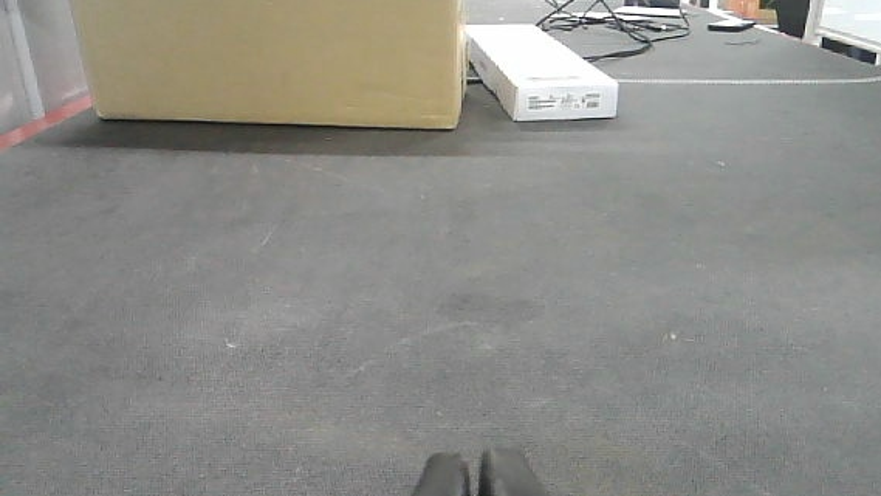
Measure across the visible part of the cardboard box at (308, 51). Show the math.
Real size ≈ 45.2 cm
Edges: (82, 51), (465, 51)
Apparent size = 465 - 82 = 383 px
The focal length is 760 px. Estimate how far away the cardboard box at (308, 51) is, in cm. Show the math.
Distance from the camera = focal length * real size / apparent size = 760 * 45.2 / 383 = 89.7 cm
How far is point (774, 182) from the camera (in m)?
0.789
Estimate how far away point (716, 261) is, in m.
0.605
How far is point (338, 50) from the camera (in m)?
0.925
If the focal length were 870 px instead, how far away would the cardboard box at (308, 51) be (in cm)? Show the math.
Distance from the camera = focal length * real size / apparent size = 870 * 45.2 / 383 = 102.7 cm
